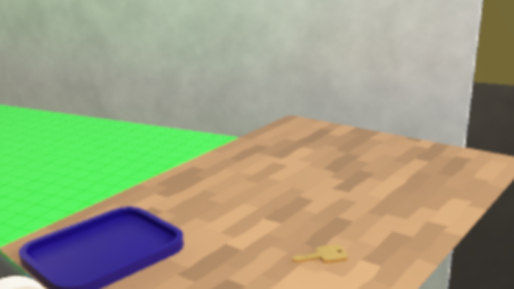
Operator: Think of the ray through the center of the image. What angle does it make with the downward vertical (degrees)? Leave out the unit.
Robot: 70
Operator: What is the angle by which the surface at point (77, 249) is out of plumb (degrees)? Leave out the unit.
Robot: 90
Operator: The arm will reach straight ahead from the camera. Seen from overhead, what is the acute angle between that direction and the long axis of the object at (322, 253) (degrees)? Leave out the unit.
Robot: 76
